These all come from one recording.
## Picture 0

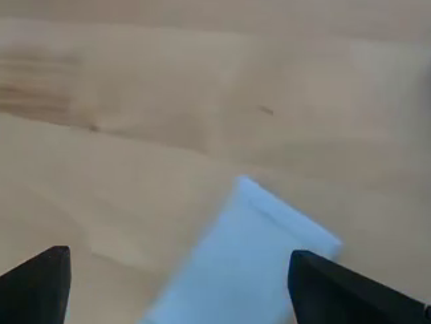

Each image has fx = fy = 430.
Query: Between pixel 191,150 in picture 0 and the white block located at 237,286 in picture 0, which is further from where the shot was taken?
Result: For the white block located at 237,286 in picture 0 versus pixel 191,150 in picture 0, the deeper object is pixel 191,150 in picture 0.
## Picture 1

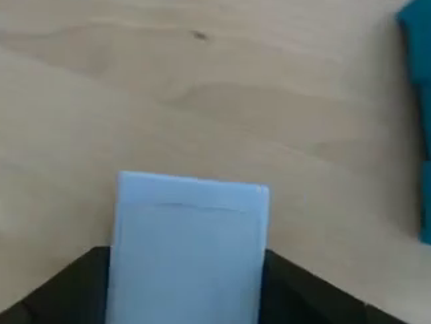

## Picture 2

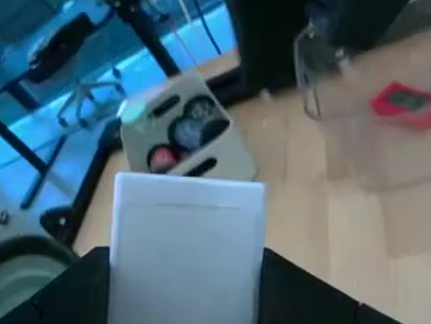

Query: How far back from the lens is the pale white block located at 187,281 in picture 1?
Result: From where the picture was taken, the pale white block located at 187,281 in picture 1 is about 9.4 cm away.
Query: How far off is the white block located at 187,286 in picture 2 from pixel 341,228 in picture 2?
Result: distance from pixel 341,228 in picture 2 to the white block located at 187,286 in picture 2 is roughly 34.7 cm
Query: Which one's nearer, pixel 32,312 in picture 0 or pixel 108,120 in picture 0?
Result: Checking pixel 32,312 in picture 0 against pixel 108,120 in picture 0, the one with less depth is pixel 32,312 in picture 0.
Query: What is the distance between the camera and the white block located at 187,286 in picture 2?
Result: The picture puts the white block located at 187,286 in picture 2 at a depth of 9.5 cm.
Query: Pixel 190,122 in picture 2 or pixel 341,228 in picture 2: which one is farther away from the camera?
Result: From the camera's viewpoint, the farther of pixel 190,122 in picture 2 and pixel 341,228 in picture 2 is pixel 190,122 in picture 2.
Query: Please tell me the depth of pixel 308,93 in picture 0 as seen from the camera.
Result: From the lens, pixel 308,93 in picture 0 is about 15.1 cm away.
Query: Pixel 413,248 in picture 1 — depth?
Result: From the lens, pixel 413,248 in picture 1 is about 11.7 cm away.
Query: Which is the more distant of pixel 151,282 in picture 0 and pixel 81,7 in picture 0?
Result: Between pixel 151,282 in picture 0 and pixel 81,7 in picture 0, the greater distance from the camera belongs to pixel 81,7 in picture 0.
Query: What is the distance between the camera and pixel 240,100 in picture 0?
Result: The range from the camera to pixel 240,100 in picture 0 is 15.8 cm.
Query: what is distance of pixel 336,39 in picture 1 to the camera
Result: The z-distance from the camera to pixel 336,39 in picture 1 is 11.9 cm.
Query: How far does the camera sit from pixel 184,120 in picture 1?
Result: The range from the camera to pixel 184,120 in picture 1 is 11.2 cm.
